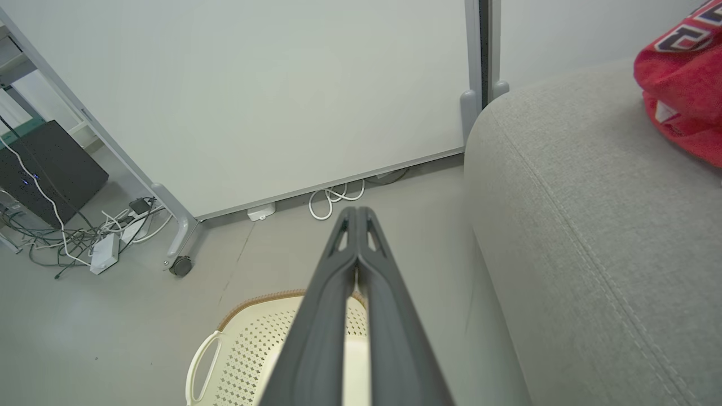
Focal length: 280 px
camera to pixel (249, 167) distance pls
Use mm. roughly 813 mm
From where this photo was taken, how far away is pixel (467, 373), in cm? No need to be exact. roughly 46 cm
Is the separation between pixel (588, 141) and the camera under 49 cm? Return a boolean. true
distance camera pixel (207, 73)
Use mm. roughly 636 mm
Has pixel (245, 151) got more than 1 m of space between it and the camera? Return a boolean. false
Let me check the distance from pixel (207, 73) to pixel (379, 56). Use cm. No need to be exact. roughly 40 cm
